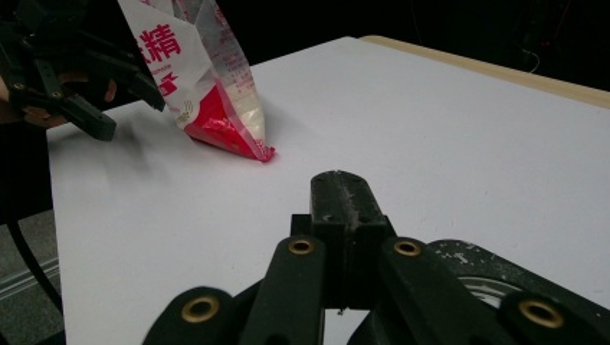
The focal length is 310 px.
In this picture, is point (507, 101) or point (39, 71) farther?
point (507, 101)

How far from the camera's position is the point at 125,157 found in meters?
0.34

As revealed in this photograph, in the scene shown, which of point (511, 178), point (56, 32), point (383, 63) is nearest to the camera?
point (511, 178)

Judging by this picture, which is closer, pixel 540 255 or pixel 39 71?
pixel 540 255

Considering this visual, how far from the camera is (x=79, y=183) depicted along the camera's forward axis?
1.014 ft

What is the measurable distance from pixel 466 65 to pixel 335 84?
196 mm

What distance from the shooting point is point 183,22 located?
264 millimetres

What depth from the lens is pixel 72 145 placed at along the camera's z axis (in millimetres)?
370

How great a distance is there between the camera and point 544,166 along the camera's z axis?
0.27 metres

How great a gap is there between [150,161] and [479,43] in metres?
1.50

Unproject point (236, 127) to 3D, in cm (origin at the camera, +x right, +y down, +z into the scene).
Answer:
(-6.5, -4.3, 29.9)

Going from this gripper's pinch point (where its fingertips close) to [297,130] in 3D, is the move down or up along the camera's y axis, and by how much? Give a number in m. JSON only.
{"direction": "up", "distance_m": 0.053}

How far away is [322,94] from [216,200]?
215 mm

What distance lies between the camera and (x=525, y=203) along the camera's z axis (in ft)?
0.78

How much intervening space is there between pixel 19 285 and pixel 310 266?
4.602ft

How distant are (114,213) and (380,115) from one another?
0.931ft

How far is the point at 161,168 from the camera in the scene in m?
0.31

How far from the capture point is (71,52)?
300 mm

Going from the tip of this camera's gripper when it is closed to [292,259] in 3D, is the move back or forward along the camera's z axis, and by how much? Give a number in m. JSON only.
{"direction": "back", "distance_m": 0.045}

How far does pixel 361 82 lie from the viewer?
426mm

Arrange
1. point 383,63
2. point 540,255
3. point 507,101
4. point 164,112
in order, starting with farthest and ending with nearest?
point 383,63 → point 164,112 → point 507,101 → point 540,255

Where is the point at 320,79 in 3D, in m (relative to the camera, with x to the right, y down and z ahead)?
(0.022, -0.132, 0.447)

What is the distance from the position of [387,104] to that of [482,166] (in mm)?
138

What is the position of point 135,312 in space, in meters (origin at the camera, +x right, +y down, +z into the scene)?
(-0.107, 0.089, 0.196)

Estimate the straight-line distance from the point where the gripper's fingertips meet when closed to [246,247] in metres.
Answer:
0.13

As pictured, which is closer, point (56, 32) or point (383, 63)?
point (56, 32)

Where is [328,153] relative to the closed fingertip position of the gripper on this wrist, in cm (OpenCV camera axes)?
(1.5, -2.5, 19.7)
